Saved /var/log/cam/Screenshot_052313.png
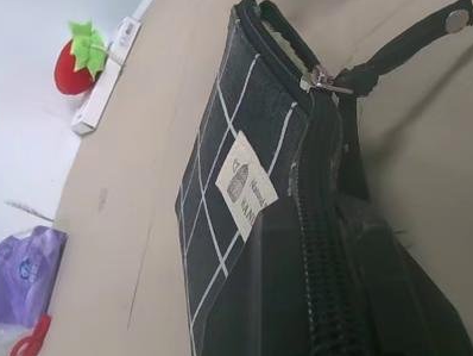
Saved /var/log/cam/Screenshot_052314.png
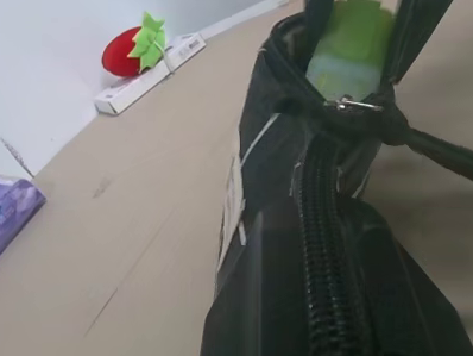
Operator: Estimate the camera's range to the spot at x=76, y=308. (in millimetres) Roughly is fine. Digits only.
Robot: 311
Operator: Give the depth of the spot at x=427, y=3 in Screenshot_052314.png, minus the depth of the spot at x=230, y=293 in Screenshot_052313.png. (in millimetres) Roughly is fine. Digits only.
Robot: 53
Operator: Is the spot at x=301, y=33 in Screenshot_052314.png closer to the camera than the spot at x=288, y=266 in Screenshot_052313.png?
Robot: no
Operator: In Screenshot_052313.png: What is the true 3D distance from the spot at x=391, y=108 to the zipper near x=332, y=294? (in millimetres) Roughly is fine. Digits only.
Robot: 106
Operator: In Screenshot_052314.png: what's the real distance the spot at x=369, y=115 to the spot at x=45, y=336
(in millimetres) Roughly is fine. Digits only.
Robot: 275
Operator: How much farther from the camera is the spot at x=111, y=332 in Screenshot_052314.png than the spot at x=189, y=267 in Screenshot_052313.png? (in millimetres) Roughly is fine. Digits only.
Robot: 70
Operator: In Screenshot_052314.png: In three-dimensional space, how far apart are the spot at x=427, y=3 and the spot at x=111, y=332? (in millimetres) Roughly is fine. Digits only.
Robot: 230
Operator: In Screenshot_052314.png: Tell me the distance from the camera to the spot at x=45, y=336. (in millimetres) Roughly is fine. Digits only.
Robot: 304
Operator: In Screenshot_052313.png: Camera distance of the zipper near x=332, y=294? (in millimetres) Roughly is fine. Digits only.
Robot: 61
